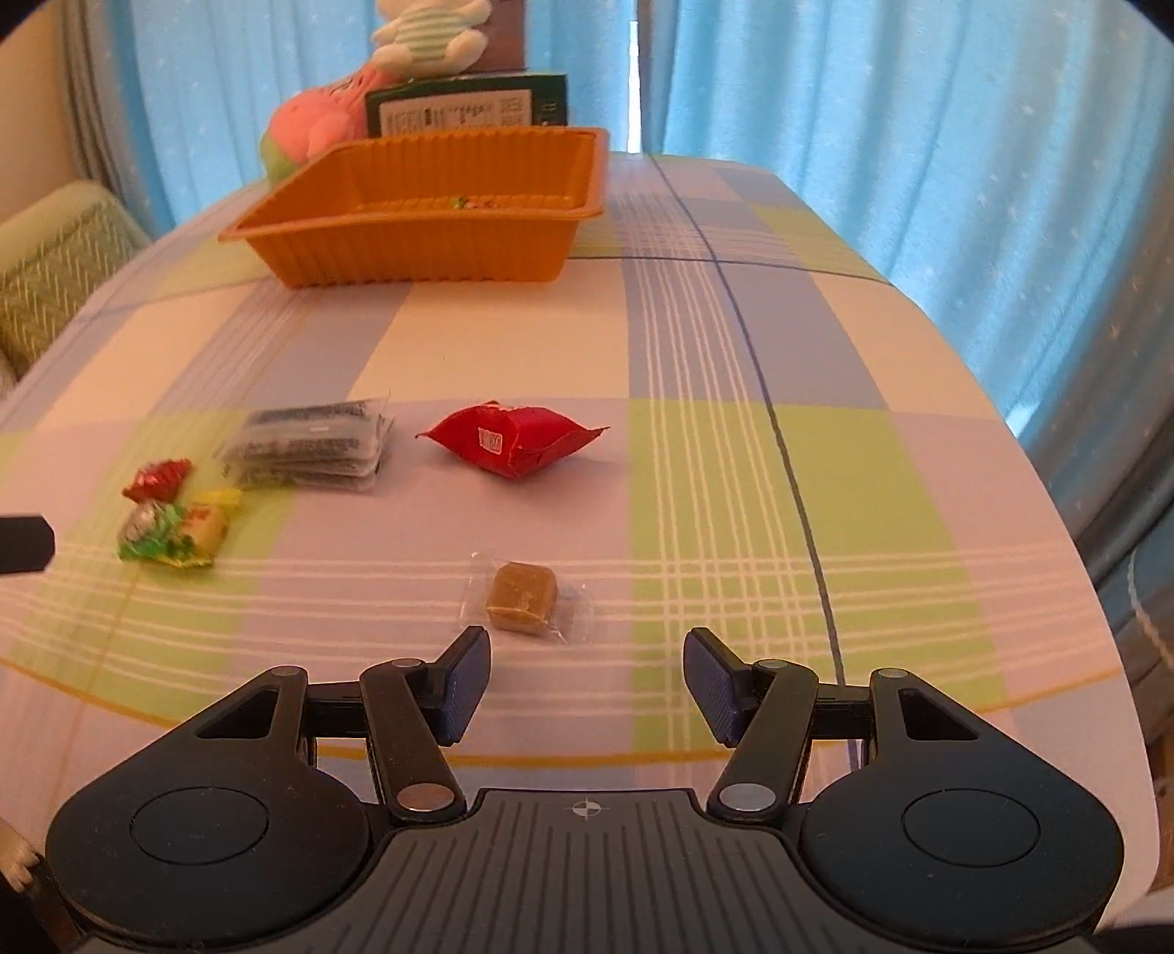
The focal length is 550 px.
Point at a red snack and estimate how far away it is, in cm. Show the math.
Position in the image: (511, 442)
Edges: (498, 474), (520, 407)
Apparent size = √((520 - 498)² + (474 - 407)²) = 71 px
Real size ≈ 2.8 cm
Depth = focal length × real size / apparent size = 550 × 2.8 / 71 = 21.7 cm
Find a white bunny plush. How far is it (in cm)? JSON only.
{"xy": [422, 51], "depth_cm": 38.1}
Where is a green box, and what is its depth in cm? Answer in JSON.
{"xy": [478, 100], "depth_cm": 41.4}
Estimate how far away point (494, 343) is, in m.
0.297
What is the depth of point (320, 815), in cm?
5.0
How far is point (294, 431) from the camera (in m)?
0.213
